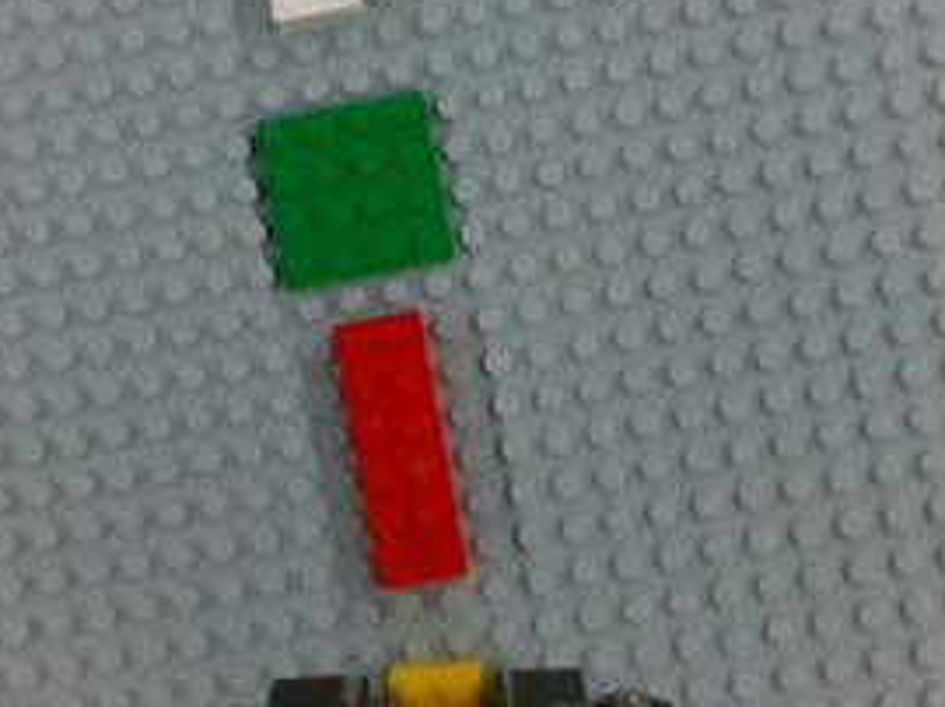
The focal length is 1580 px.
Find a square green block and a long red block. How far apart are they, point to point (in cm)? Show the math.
Square green block: at (348, 155), depth ≈ 28.6 cm
Long red block: at (379, 344), depth ≈ 27.8 cm
Difference across the image ≈ 3.4 cm
Depth difference = 28.6 - 27.8 = 0.8 cm
Straight-line distance = sqrt(difference across the image^2 + depth difference^2) = sqrt(3.4^2 + 0.8^2) = 3.5 cm
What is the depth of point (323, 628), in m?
0.282
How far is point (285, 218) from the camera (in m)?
0.284
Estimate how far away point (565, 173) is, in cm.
28.6
